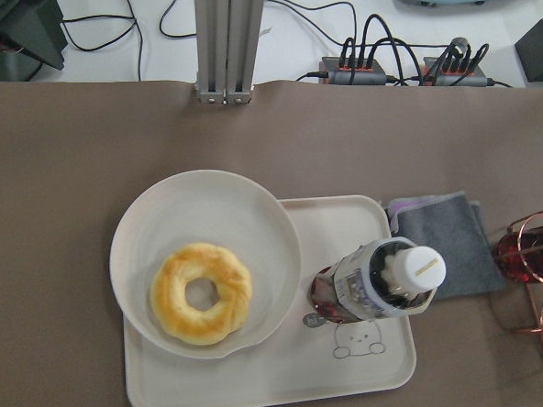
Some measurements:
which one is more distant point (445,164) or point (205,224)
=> point (445,164)
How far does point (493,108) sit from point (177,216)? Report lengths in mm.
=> 470
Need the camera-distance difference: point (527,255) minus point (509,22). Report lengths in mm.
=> -338
